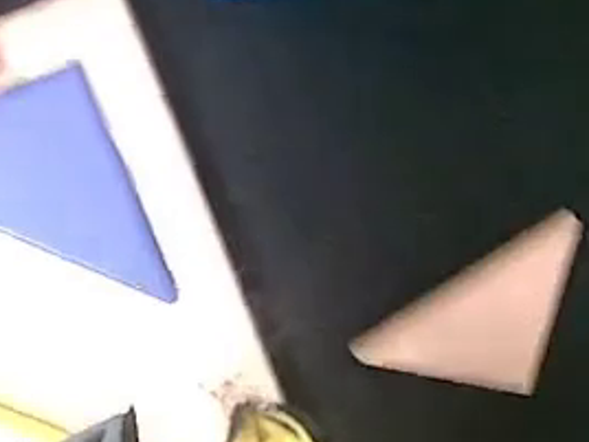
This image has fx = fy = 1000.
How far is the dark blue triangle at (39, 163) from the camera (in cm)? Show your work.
Actual size ≈ 3.2 cm
Edge pixels: (9, 235), (79, 69)
Apparent size = √((79 - 9)² + (235 - 69)²) = 180 px
Distance from the camera = focal length · actual size / apparent size = 1000 · 3.2 / 180 = 17.8 cm
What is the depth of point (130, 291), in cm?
18.3
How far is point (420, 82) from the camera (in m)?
0.176
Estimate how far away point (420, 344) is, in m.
0.189
